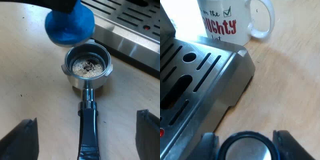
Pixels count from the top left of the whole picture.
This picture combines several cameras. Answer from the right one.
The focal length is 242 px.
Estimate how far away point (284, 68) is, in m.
0.371
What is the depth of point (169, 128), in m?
0.261
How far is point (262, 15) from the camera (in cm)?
46.3
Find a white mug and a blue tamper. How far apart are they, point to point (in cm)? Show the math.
White mug: pixel (227, 19), depth ~ 36.7 cm
Blue tamper: pixel (248, 159), depth ~ 9.7 cm
Difference in the image plane ~ 14.4 cm
Depth difference = 36.7 - 9.7 = 27.0 cm
Distance = sqrt(difference in the image plane**2 + depth difference**2) = sqrt(14.4**2 + 27.0**2) = 30.6 cm
